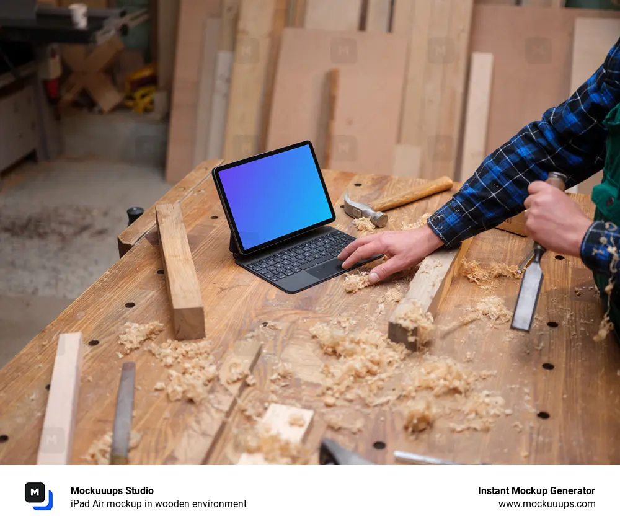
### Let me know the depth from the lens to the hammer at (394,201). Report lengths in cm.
It's 249.1 cm away.

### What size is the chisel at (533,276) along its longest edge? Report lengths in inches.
Around 11.8 in, longest side.

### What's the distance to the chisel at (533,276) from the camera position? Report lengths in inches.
The camera is 76.9 in from the chisel at (533,276).

